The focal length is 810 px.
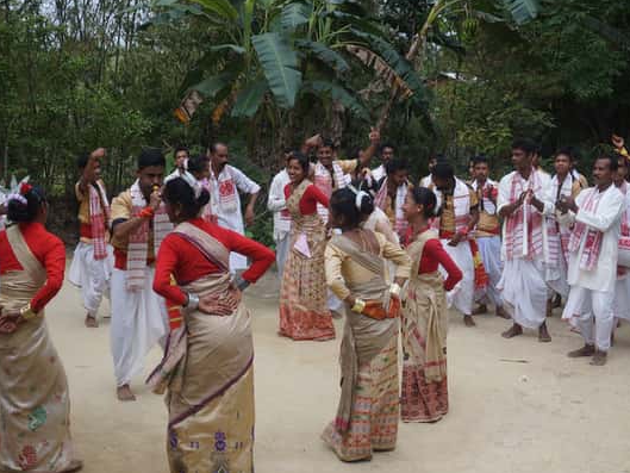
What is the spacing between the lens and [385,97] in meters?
14.2

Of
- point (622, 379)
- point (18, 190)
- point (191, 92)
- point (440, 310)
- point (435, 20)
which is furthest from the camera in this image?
point (435, 20)

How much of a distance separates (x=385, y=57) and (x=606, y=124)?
8710 mm

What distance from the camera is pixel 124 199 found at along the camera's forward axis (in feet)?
19.4

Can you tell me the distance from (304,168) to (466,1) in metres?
5.22

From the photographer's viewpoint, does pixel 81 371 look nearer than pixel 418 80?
Yes

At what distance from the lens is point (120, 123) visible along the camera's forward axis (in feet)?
39.7

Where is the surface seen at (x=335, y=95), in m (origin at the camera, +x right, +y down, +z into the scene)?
(0.26, -1.82, 10.56)

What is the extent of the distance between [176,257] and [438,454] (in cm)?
211

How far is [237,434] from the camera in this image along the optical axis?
4.32 m

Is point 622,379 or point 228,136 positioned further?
point 228,136

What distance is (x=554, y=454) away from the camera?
199 inches

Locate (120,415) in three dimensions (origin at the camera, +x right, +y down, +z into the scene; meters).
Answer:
(-1.37, 1.26, 5.69)

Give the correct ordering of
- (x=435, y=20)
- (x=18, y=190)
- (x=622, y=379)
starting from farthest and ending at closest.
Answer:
(x=435, y=20)
(x=622, y=379)
(x=18, y=190)

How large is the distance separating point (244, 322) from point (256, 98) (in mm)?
5944

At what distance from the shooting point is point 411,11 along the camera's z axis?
43.4ft

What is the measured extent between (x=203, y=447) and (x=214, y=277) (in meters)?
0.90

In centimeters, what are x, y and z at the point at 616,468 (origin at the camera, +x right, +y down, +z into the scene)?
(177, 136, 482)

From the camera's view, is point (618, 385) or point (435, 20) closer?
point (618, 385)

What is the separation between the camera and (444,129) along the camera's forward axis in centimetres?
1549

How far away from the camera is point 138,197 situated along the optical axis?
5.99 metres

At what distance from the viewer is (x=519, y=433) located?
17.8 feet

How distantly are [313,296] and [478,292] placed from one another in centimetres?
211
